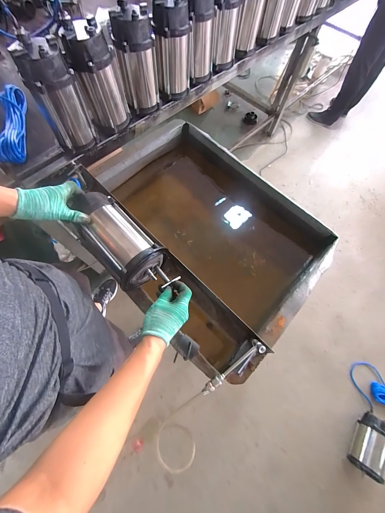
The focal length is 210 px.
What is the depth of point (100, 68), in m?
0.590
